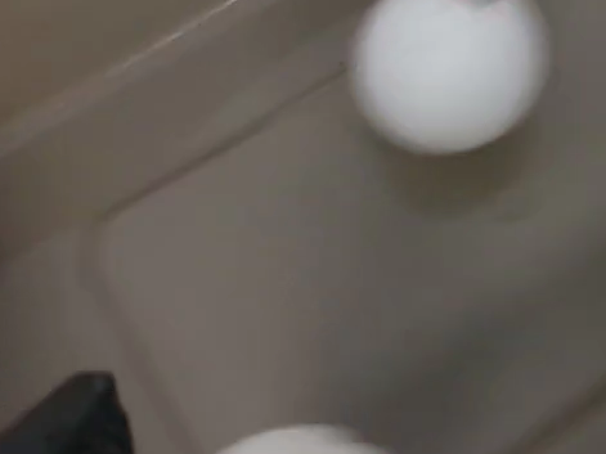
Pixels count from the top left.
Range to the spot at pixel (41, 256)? 275 millimeters
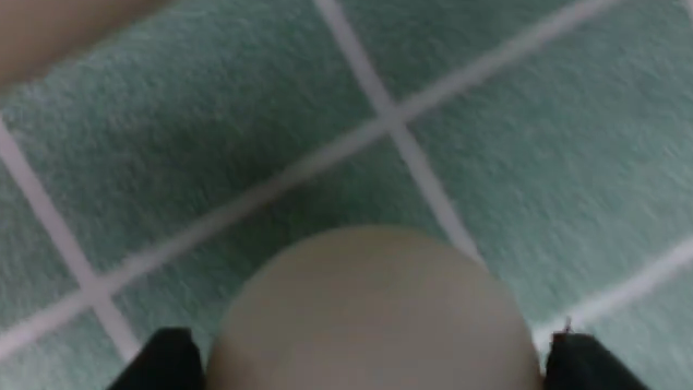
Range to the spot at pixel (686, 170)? 141 millimeters
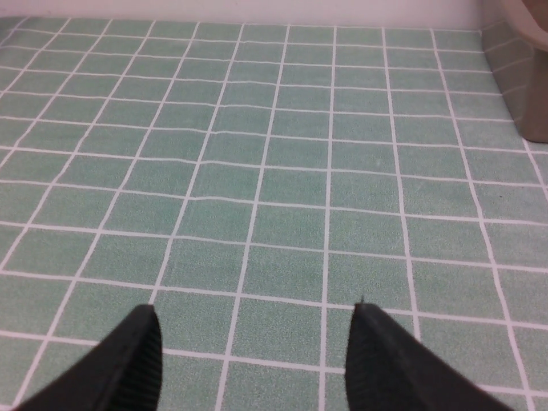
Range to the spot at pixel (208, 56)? 499 millimeters
